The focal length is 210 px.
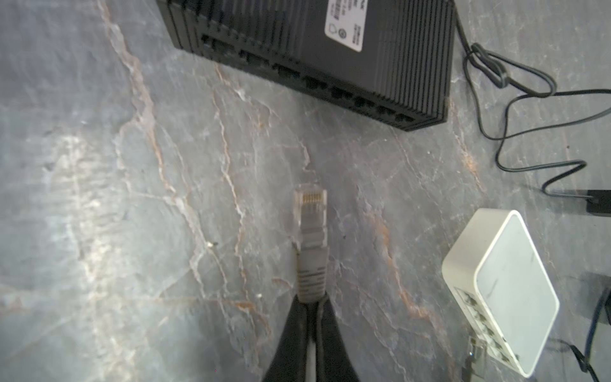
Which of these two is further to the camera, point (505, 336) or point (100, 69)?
point (505, 336)

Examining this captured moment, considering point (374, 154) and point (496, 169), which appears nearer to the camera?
point (374, 154)

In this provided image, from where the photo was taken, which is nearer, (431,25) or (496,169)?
(431,25)

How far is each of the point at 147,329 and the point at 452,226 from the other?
192mm

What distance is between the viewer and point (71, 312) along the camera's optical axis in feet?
0.26

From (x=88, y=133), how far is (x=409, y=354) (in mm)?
205

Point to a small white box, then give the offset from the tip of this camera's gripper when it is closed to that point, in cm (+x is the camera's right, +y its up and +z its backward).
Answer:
(509,294), offset (14.1, -2.3, -5.5)

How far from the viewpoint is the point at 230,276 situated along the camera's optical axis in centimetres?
10.1

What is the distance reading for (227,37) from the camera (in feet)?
0.27

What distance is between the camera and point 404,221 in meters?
0.14

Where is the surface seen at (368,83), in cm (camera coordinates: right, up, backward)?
(2.8, 4.5, -10.2)

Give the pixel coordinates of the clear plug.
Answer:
(310,204)

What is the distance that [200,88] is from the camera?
0.10m

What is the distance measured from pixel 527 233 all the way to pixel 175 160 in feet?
0.78

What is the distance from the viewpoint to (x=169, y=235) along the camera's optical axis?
0.302 feet

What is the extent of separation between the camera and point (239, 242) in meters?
0.10

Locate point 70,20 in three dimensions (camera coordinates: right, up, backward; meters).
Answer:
(-0.091, 0.058, -0.081)

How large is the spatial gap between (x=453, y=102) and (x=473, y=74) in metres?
0.04

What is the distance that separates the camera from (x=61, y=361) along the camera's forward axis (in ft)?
0.26
